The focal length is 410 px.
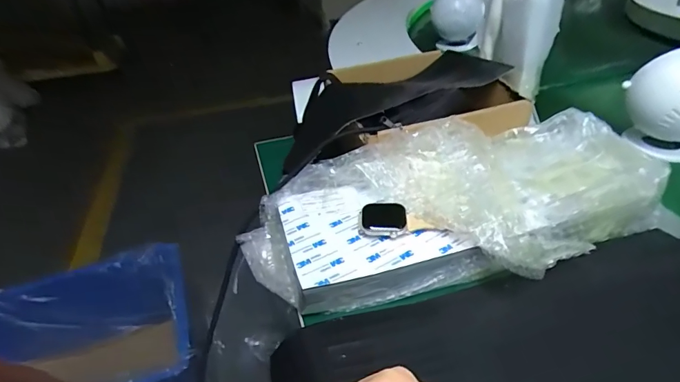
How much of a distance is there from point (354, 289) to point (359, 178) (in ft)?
0.41

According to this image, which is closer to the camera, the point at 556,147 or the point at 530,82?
the point at 556,147

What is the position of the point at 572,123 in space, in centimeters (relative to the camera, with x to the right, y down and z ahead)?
(25.2, -7.3, 44.5)

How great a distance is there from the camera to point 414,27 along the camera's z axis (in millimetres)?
1116

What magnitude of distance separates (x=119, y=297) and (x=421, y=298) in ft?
3.38

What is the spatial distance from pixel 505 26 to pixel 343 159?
0.31m

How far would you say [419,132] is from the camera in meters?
0.41

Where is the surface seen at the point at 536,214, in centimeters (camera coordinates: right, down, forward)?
(17.1, 2.1, 35.8)

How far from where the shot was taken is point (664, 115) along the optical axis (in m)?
0.46

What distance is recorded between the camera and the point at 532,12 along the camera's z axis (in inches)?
19.42

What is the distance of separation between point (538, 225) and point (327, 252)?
0.18 metres

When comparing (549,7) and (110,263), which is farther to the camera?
(110,263)

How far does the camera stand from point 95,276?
108.1 cm

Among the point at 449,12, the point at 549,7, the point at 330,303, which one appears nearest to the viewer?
the point at 330,303

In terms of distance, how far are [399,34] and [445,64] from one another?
0.55m

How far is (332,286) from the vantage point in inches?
12.90

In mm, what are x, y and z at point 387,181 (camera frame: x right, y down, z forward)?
(47, -10, 398)

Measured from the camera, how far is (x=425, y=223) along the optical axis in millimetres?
370

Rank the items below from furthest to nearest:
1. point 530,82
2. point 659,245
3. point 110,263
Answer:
point 110,263 → point 530,82 → point 659,245

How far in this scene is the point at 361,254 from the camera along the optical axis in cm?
35.2

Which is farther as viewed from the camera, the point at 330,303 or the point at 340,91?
the point at 340,91

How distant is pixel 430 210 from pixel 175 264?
36.16 inches

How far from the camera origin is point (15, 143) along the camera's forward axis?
213.0cm
